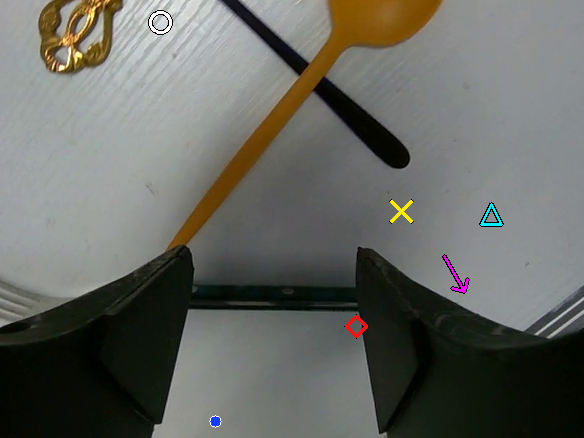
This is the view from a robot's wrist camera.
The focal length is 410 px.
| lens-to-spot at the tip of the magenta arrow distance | 22 cm |
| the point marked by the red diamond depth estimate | 22 cm |
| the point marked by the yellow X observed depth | 20 cm |
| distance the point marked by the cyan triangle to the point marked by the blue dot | 19 cm |
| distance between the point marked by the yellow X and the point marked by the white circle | 13 cm |
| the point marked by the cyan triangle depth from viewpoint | 20 cm |
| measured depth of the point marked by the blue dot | 24 cm |
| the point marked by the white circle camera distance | 15 cm |
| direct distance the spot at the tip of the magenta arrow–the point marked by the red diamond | 6 cm |
